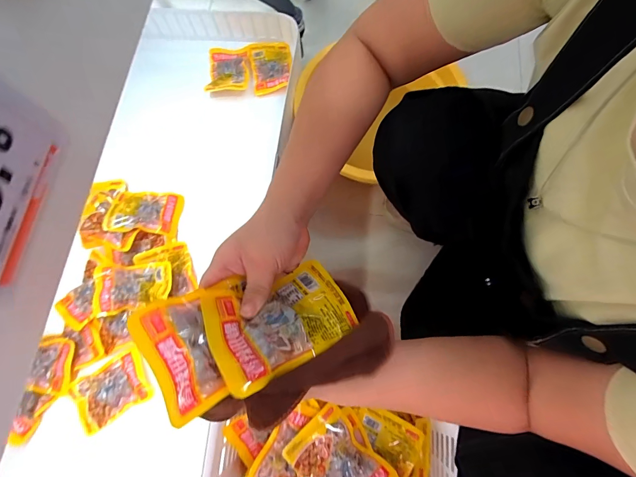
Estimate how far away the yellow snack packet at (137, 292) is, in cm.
53.2
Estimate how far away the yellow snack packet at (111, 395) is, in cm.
50.3
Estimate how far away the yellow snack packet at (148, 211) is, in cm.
57.8
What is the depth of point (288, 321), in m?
0.26
